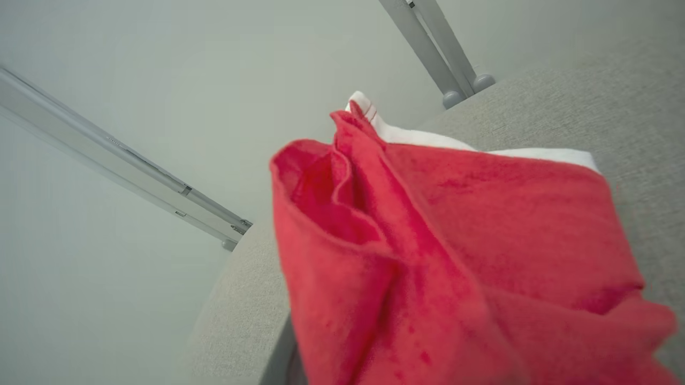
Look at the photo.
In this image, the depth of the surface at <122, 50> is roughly 68.0 cm.
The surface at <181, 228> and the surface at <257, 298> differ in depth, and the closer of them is the surface at <257, 298>.
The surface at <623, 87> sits 18.3 cm from the camera.
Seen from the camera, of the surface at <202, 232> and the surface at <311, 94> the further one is the surface at <202, 232>.
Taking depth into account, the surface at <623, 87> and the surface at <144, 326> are 128.9 cm apart.
